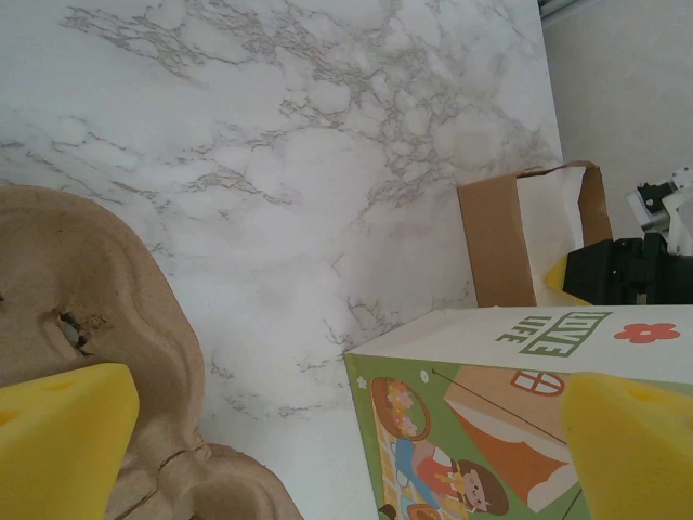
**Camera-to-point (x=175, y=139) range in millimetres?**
224

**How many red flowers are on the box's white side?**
Just one.

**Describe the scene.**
A white tabletop with grey veins holds a molded brown cardboard tray on the left and a colorful illustrated box on the right. Behind the box is an open brown cardboard container with a white inside, next to a black mechanical part with a yellow tip. Two yellow gripper fingers reach in from the lower left and lower right.

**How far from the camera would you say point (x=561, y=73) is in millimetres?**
620

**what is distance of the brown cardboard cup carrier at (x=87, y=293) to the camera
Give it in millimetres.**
150

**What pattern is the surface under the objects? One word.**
Marble

